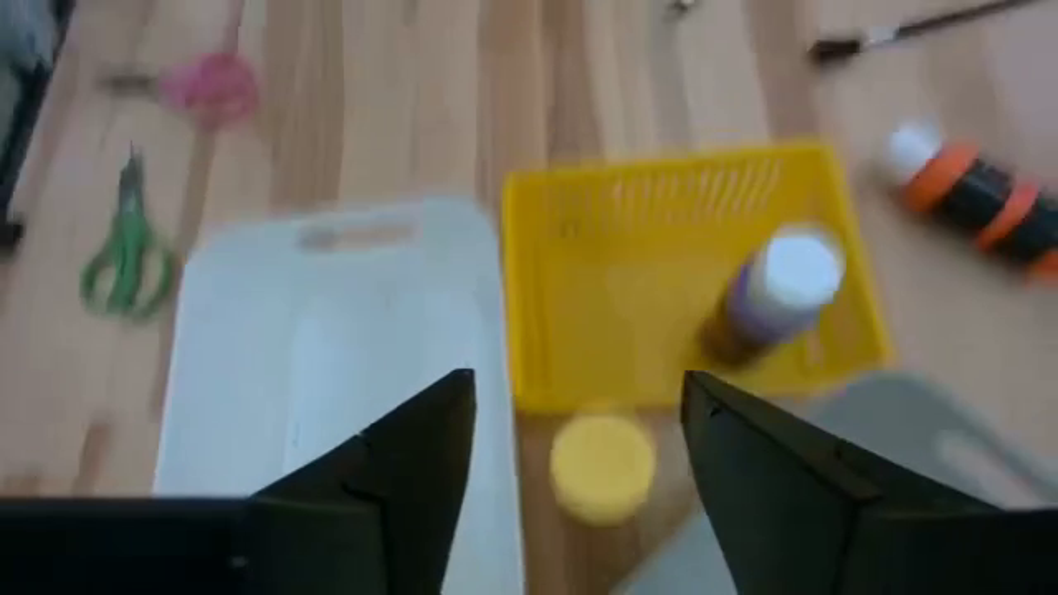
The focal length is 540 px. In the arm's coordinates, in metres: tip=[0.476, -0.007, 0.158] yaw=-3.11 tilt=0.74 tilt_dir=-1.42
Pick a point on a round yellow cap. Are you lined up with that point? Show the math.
Round yellow cap: pixel (604, 463)
Going straight down, the gripper lands at: (585, 435)
Gap right in the picture ~ 0.006 m
Gap up in the picture ~ -0.009 m
Picture right, in the arm's axes = (cos(yaw), sin(yaw)) = (cos(-3.11), sin(-3.11)) = (-1.000, -0.032)
Picture up, in the arm's axes = (-sin(yaw), cos(yaw)) = (0.032, -1.000)
Move = gap right * picture right + gap up * picture up = 0.006 * (-1.000, -0.032) + (-0.009) * (0.032, -1.000) = (-0.006, 0.009) m
New position = tip + move = (0.476, -0.007) + (-0.006, 0.009) = (0.470, 0.002) m
Distance to move = sqrt((-0.006)**2 + 0.009**2) = 0.011 m
Lined up (within 0.02 m)? 0.011 < 0.02, so yes
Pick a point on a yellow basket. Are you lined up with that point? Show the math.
Yellow basket: pixel (633, 237)
Going straight down, the gripper lands at: (585, 435)
Gap right in the picture ~ 0.030 m
Gap up in the picture ~ 0.117 m
Picture right, in the arm's axes = (cos(yaw), sin(yaw)) = (cos(-3.11), sin(-3.11)) = (-1.000, -0.032)
Picture up, in the arm's axes = (-sin(yaw), cos(yaw)) = (0.032, -1.000)
Move = gap right * picture right + gap up * picture up = 0.030 * (-1.000, -0.032) + 0.117 * (0.032, -1.000) = (-0.026, -0.118) m
New position = tip + move = (0.476, -0.007) + (-0.026, -0.118) = (0.450, -0.125) m
Distance to move = sqrt((-0.026)**2 + (-0.118)**2) = 0.121 m
Lined up (within 0.02 m)? 0.121 >= 0.02, so no
